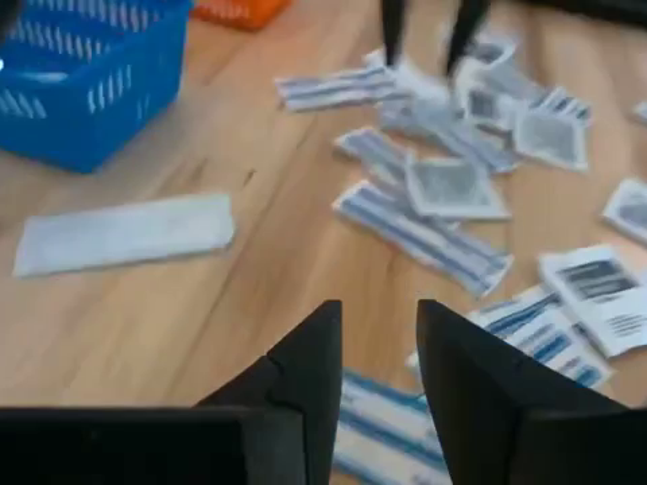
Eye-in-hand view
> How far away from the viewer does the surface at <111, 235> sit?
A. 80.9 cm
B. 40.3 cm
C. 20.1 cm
C
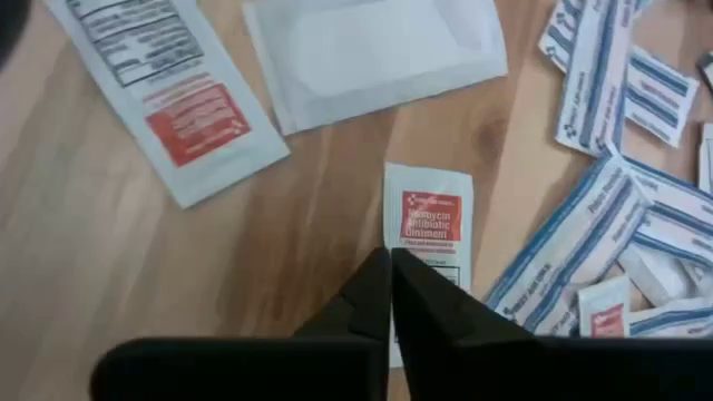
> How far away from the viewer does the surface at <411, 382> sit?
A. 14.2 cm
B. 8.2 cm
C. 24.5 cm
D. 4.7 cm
B
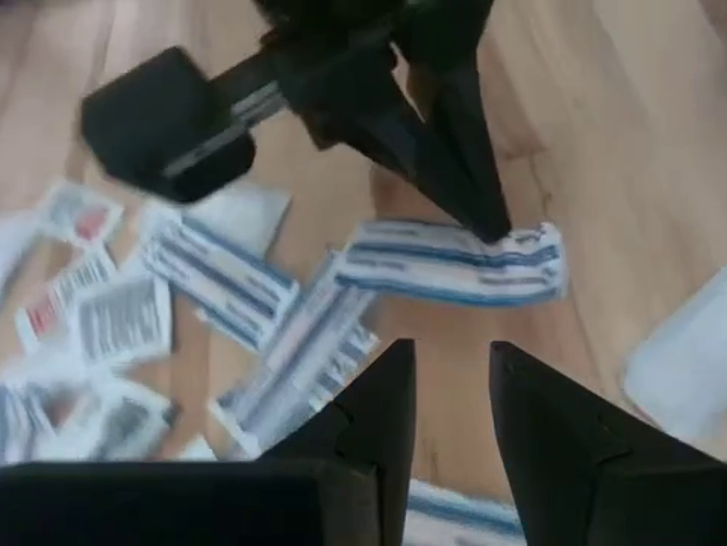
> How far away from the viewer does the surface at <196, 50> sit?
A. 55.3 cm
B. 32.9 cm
B
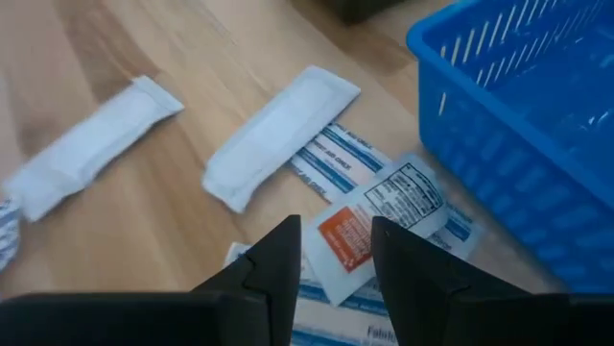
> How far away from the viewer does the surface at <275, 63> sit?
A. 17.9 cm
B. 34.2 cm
A
